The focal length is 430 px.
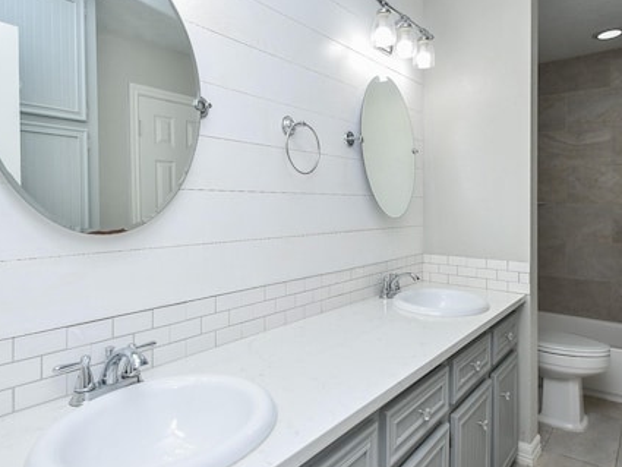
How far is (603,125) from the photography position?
3.31 m

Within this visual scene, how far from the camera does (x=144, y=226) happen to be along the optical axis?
115 centimetres

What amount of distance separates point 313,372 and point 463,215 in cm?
149

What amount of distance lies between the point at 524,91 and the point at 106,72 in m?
1.89

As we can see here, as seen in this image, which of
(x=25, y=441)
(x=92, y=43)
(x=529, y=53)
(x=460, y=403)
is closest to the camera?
(x=25, y=441)

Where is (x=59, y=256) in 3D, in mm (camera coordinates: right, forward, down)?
(-570, 991, 51)

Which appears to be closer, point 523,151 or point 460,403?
point 460,403

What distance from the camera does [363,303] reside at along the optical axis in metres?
1.92

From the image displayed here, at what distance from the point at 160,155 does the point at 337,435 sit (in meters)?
0.81

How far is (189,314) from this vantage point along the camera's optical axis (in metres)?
1.27

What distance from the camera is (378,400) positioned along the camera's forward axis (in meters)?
1.03

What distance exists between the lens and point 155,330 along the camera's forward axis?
1.18 m

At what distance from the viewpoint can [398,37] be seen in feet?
6.60

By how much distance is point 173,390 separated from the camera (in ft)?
3.43

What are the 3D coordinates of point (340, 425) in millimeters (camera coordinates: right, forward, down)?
(61, 910, 390)

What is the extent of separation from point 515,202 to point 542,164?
182 cm

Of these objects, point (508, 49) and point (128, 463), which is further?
point (508, 49)

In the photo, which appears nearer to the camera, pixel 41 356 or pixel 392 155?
pixel 41 356

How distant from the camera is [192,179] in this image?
1.25m

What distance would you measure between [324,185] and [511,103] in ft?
3.67

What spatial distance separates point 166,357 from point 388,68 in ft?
5.54

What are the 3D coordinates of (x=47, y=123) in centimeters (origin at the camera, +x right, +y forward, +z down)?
(-58, 95, -24)

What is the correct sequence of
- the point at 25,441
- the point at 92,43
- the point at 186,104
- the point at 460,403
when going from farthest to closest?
the point at 460,403 → the point at 186,104 → the point at 92,43 → the point at 25,441
